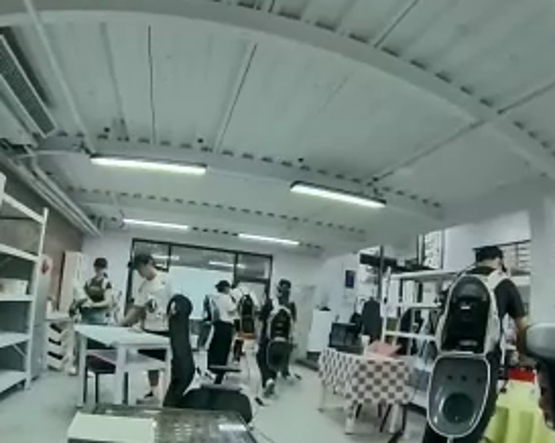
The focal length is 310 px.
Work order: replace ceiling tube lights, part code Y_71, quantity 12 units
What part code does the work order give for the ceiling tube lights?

The part code for the ceiling tube lights is Y_71.

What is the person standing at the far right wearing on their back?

A large backpack

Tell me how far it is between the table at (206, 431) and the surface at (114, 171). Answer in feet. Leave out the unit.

13.2

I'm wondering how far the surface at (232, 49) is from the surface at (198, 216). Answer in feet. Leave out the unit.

11.3

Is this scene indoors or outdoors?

Indoors

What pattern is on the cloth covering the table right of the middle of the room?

Checkered

